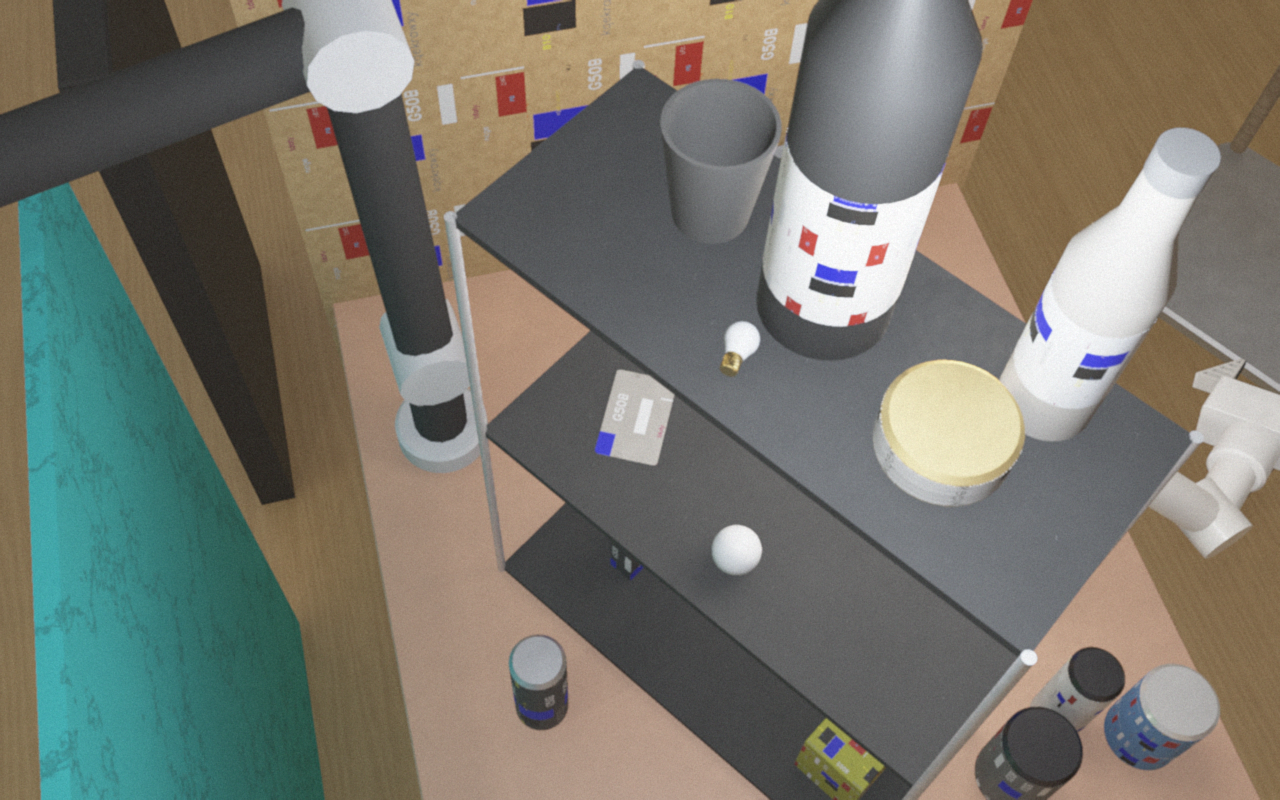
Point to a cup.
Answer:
(717, 139)

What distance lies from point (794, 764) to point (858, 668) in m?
0.291

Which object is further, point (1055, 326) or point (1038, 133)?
point (1038, 133)

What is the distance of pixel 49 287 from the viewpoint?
1156 mm

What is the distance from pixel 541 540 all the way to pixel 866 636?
453 millimetres

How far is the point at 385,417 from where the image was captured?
1.482 m

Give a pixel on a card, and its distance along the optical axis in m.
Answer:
(635,419), 1.144 m

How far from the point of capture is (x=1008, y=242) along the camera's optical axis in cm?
283.2

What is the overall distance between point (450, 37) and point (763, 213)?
0.496 meters

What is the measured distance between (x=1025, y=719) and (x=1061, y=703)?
54mm

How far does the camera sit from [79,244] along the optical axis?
1301mm

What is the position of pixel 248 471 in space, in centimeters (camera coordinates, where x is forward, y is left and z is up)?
(234.4, 69.4, -12.7)

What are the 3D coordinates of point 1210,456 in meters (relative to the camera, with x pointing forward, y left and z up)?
(1.338, -0.577, -0.057)

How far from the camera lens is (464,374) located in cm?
130.6

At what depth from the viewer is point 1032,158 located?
2955mm

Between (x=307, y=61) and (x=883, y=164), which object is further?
(x=307, y=61)

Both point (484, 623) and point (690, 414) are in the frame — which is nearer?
point (690, 414)

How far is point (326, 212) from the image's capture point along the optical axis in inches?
55.82

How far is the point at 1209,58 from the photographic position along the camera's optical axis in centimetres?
313.0
